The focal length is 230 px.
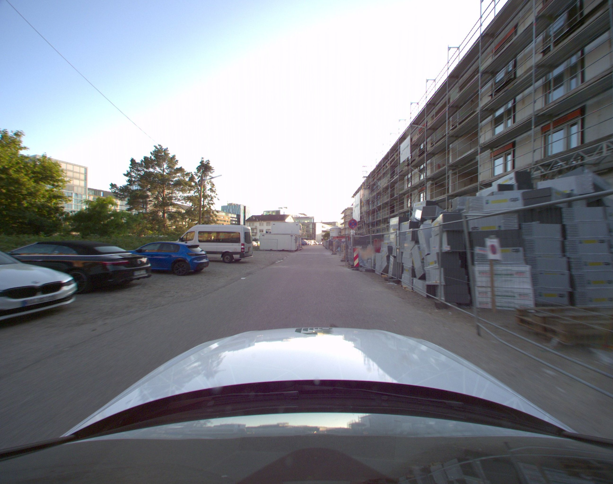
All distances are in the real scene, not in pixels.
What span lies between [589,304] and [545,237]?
1734mm

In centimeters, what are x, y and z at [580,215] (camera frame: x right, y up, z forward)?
(667, 62, 567)

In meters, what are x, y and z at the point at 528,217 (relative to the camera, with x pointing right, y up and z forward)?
(5.46, 0.57, 5.75)

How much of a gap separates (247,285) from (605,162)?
42.0ft

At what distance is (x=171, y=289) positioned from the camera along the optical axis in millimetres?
7426

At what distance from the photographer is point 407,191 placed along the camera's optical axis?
23507 millimetres

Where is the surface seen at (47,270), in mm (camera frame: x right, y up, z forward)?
(-5811, -648, 5057)

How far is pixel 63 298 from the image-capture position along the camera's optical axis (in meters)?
4.81

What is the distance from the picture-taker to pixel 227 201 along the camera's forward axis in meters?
27.3

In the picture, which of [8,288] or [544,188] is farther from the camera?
[544,188]

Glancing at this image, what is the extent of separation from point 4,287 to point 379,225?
35267 mm

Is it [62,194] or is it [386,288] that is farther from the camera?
[62,194]

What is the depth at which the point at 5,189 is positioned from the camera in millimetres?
15710

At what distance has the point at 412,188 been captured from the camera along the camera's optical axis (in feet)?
72.6

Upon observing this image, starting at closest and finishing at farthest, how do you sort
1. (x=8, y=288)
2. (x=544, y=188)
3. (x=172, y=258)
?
1. (x=8, y=288)
2. (x=544, y=188)
3. (x=172, y=258)

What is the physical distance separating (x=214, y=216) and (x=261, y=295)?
48.9 m

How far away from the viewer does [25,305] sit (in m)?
4.22

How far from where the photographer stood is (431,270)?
609 cm

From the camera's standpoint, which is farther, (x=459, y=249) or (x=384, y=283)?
(x=384, y=283)

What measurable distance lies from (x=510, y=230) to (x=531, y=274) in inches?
54.0

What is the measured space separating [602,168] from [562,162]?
113 centimetres

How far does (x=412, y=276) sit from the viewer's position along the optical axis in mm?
7465

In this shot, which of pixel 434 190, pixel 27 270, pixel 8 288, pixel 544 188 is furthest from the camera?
pixel 434 190
